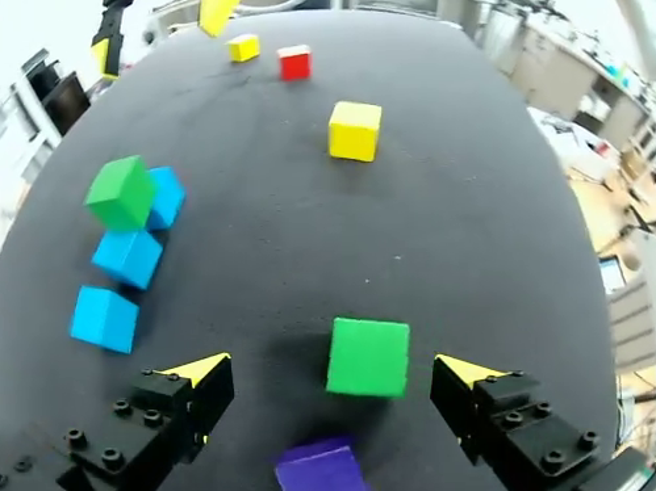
Tell me the distance from the viewpoint to the point at (x=166, y=225). Round it. -> 6 inches
If I'm looking through this camera, how far away is the point at (x=100, y=167)? Round it. -> 8 inches
Can you tell how far the point at (x=447, y=146) is from the camera? Round it. -> 8 inches
Using depth, how far is the point at (x=166, y=225) from the point at (x=325, y=179)? Round it. -> 4 inches
Give me the depth of the point at (x=192, y=254). Round it. -> 6 inches
Does the point at (x=325, y=179) lie beyond 4 inches of the camera? Answer yes or no. -> yes
